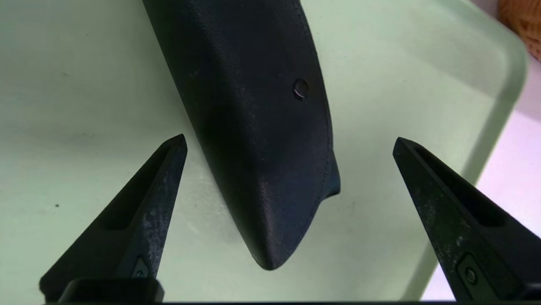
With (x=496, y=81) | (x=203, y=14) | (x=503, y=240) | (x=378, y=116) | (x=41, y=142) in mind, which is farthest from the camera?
(x=496, y=81)

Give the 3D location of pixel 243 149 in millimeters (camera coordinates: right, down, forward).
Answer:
(-12, -1, 127)

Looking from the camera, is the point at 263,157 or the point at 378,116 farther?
the point at 378,116

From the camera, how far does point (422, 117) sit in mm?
211

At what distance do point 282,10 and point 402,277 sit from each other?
25.5 centimetres

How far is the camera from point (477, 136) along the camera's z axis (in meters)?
0.239

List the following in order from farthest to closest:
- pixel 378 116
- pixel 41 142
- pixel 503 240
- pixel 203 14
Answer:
pixel 378 116, pixel 41 142, pixel 203 14, pixel 503 240

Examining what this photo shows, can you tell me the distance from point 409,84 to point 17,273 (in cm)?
26.0

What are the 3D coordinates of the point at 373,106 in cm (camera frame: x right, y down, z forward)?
(7.1, -3.1, 19.2)

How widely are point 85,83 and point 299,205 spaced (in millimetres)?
120

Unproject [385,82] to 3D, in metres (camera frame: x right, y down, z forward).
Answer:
(0.078, -0.047, 0.190)

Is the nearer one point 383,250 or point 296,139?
point 296,139

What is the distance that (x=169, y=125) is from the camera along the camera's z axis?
0.484 feet

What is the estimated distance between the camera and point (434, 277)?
0.915 feet

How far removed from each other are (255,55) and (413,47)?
0.420 ft

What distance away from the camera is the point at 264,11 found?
0.118 m

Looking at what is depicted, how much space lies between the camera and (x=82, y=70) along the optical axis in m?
0.127

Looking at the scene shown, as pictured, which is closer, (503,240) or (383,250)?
(503,240)

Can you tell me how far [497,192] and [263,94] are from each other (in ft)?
0.925

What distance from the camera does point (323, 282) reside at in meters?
0.224

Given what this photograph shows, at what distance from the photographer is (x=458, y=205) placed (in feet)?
0.263

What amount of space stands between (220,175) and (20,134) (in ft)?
0.305

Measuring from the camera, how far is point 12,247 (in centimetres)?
13.7
